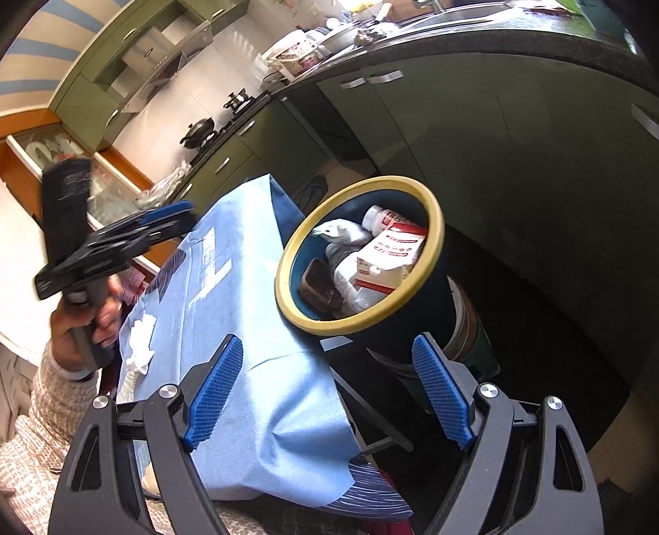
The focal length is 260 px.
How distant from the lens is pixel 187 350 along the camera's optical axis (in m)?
0.323

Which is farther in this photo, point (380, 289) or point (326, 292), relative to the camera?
point (326, 292)

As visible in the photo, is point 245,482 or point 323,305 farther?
point 323,305

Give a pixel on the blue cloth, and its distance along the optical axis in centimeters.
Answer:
(226,289), 34.1 centimeters

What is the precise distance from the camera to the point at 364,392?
2.733 feet

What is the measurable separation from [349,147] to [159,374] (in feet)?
4.290

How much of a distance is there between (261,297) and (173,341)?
0.210 meters

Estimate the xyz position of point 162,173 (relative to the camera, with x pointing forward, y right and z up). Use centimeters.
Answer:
(194.9, -154.6, 88.5)

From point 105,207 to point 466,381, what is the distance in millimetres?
1965

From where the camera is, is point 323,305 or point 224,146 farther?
point 224,146

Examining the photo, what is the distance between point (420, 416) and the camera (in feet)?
2.210

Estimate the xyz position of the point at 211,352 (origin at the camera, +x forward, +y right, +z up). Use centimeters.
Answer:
(28.0, -14.3, -10.3)

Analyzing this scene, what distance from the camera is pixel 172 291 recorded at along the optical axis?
1.678 ft

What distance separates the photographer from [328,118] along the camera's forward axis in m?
1.135

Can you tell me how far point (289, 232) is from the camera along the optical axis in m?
0.693

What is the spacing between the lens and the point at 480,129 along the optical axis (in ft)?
1.281

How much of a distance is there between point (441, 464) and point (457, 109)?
2.936 ft

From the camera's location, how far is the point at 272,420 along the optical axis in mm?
188
